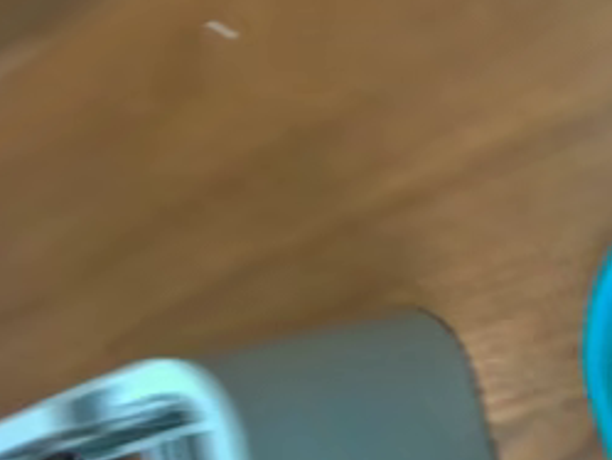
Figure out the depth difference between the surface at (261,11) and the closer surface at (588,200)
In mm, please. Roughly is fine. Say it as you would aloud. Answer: one hundred five millimetres
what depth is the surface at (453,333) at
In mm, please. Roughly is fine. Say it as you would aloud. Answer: two hundred seventy-eight millimetres
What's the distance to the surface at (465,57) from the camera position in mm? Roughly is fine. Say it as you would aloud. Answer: two hundred seventy-eight millimetres
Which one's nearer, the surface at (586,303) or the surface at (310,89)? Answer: the surface at (586,303)
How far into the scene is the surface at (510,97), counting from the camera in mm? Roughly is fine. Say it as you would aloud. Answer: two hundred sixty-six millimetres
